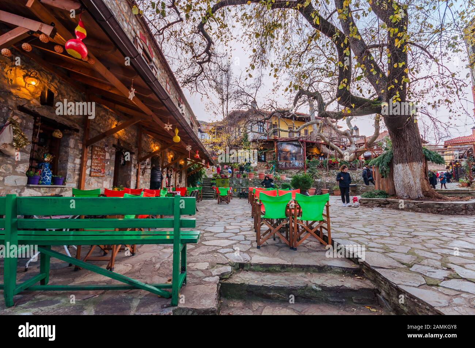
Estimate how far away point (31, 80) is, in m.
3.211
